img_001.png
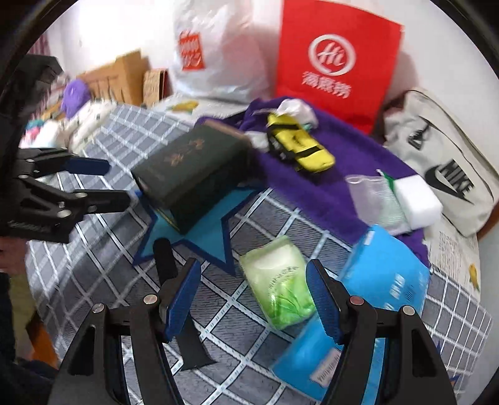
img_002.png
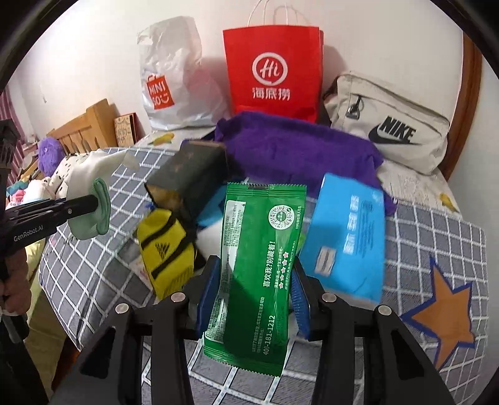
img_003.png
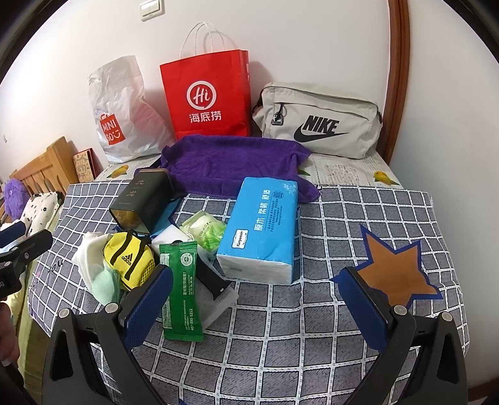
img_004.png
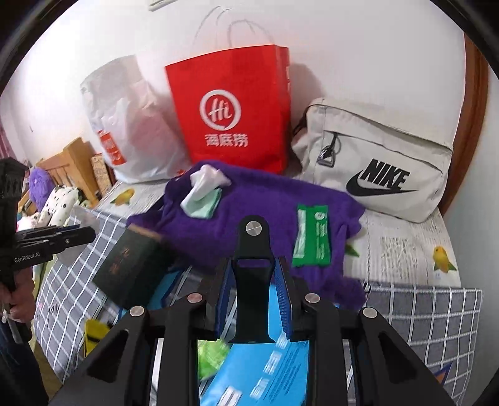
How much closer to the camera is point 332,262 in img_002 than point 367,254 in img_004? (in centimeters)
11.0 centimetres
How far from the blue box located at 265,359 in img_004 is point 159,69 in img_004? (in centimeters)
64.4 centimetres
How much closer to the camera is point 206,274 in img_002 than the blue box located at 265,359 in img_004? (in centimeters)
4.6 centimetres
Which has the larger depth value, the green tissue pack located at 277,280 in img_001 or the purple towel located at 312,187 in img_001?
the purple towel
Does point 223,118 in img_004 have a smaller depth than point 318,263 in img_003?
no
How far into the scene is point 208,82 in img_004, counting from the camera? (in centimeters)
28.4 centimetres
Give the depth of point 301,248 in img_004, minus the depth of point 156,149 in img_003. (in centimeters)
-26.4 centimetres
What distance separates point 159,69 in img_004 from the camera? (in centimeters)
37.7 centimetres
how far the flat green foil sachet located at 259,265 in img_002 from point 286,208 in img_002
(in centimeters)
3.6 centimetres
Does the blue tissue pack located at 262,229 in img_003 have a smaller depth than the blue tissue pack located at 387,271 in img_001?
no
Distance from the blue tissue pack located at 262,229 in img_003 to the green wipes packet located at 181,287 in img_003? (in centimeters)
12.3 centimetres
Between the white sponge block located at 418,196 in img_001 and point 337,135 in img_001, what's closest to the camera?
the white sponge block located at 418,196 in img_001
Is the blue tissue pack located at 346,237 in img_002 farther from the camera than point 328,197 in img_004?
no
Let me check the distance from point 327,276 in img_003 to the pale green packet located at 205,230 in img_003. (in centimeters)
18.9 centimetres
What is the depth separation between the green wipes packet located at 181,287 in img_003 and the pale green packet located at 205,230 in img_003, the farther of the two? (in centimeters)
8.0 centimetres
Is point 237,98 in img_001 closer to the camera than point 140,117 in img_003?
yes
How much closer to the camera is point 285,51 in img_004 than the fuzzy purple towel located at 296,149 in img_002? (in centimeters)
11.3 centimetres
